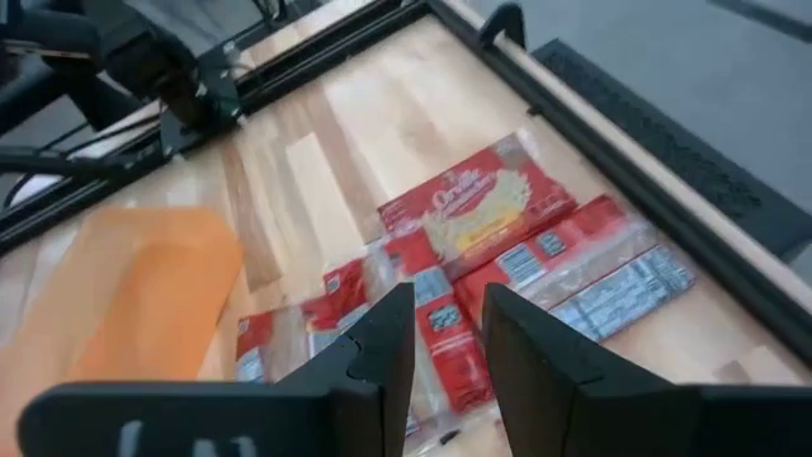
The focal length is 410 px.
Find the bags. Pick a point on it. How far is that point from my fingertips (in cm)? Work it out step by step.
Where the fingertips would meet: at (450, 300), depth ≈ 10.9 cm
Bags: at (489, 222), depth ≈ 37.1 cm
Ahead = object depth - fingertip depth = 37.1 - 10.9 = 26.2 cm
Right of the fingertips ≈ 6.0 cm
Down from the fingertips ≈ -2.6 cm
Distance = √(ahead² + right² + down²) = √(26.2² + 6.0² + (-2.6)²) = 27.0 cm
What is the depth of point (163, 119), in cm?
60.5
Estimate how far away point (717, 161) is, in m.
0.645
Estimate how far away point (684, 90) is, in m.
1.428
